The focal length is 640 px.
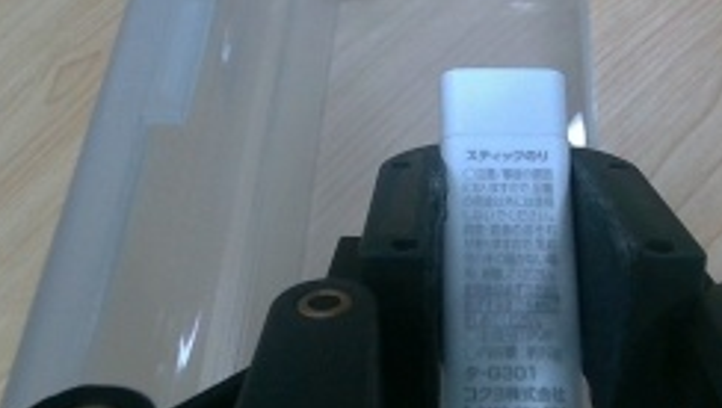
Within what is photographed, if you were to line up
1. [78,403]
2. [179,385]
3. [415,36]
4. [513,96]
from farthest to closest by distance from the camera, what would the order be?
1. [415,36]
2. [179,385]
3. [513,96]
4. [78,403]

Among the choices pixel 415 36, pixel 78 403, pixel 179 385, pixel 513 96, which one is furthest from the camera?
pixel 415 36

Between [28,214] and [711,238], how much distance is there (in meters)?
0.178

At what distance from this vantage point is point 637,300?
0.233 feet

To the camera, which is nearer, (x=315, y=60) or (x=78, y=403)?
(x=78, y=403)

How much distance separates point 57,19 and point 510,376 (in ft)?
0.665

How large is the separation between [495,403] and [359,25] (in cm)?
12.3

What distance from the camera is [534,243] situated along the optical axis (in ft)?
0.295

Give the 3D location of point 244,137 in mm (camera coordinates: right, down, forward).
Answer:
(-30, -17, 172)

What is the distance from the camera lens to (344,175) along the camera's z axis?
162mm

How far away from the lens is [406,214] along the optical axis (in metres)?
0.085

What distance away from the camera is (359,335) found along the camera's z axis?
0.069 meters

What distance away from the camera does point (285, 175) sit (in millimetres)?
168

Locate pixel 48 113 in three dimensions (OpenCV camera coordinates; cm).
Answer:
(-9.4, -2.8, 20.7)

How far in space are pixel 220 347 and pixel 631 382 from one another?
0.104 m

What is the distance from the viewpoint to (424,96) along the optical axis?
0.163 m

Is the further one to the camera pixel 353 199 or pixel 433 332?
pixel 353 199

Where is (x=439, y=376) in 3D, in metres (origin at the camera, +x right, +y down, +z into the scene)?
(0.010, 0.023, 0.084)

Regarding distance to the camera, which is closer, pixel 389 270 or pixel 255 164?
pixel 389 270

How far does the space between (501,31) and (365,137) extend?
45mm

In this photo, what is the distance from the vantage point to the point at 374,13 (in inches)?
7.05

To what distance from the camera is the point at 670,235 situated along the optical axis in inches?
2.86
